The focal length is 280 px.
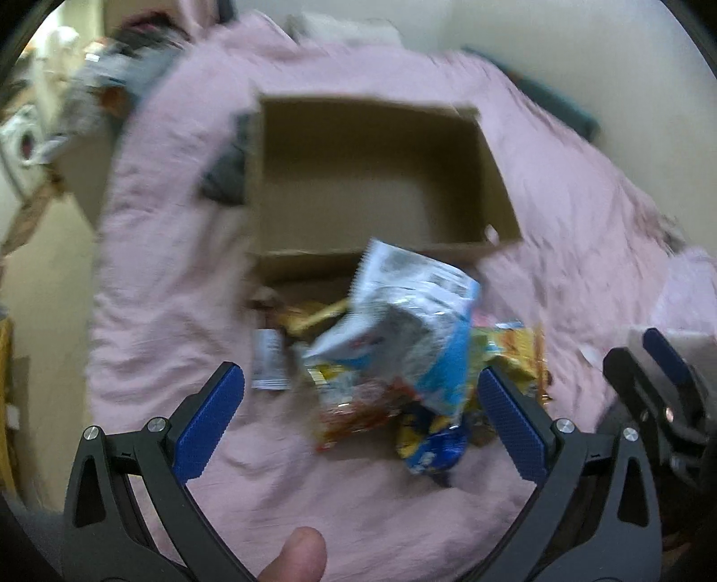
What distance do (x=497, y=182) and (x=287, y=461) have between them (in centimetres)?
37.0

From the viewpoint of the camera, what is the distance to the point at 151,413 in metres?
0.18

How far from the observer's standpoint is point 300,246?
307 mm

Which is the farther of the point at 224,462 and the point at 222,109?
the point at 222,109

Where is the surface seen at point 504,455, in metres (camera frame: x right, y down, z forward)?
(0.138, 0.161, 0.202)

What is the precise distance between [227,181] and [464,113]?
0.35m

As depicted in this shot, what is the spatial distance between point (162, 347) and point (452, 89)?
42.17 inches

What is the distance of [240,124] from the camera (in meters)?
0.39

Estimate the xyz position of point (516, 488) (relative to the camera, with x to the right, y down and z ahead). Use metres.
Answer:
(0.151, 0.195, 0.181)

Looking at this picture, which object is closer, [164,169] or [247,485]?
[247,485]

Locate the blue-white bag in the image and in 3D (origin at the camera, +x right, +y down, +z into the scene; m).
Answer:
[412,318], at (0.028, 0.017, 0.144)

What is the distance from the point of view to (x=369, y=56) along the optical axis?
2.528 feet

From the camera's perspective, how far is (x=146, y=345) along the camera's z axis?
20.8 centimetres

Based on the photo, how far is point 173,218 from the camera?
30.6 centimetres

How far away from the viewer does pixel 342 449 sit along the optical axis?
0.20 metres

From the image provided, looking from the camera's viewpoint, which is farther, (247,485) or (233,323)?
(233,323)

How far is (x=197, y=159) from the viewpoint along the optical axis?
389 millimetres

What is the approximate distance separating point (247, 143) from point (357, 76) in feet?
1.88
